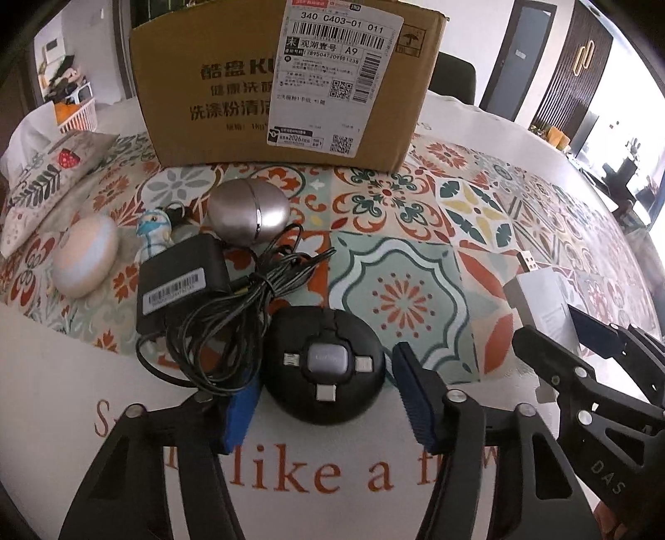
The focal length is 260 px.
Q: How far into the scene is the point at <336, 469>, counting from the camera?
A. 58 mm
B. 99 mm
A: B.
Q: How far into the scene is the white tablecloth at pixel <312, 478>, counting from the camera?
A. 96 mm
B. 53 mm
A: A.
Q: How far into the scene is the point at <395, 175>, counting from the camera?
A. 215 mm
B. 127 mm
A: A.
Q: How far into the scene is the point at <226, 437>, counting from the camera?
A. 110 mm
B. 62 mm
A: B.
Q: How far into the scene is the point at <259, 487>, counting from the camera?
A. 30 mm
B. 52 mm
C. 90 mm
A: C.
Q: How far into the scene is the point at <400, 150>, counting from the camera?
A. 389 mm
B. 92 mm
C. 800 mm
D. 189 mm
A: D.
